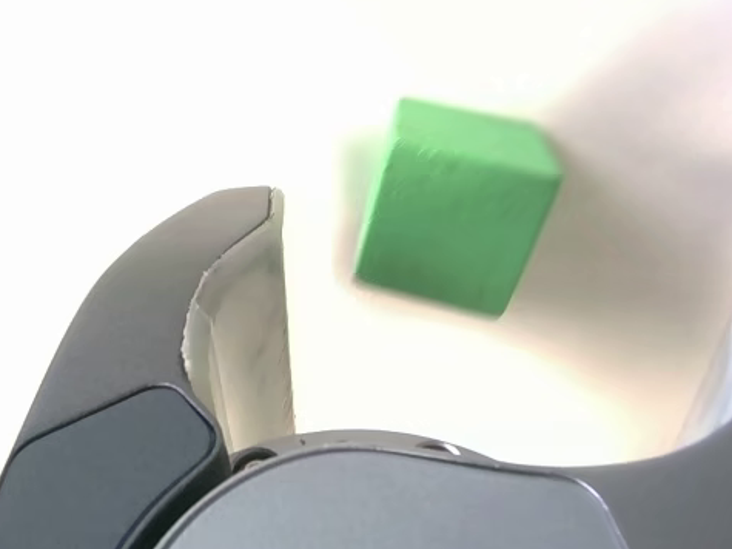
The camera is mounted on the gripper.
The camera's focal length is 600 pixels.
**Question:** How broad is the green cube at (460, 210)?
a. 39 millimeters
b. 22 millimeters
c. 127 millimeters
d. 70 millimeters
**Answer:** a

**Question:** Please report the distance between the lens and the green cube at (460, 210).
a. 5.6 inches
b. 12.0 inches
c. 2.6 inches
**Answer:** a

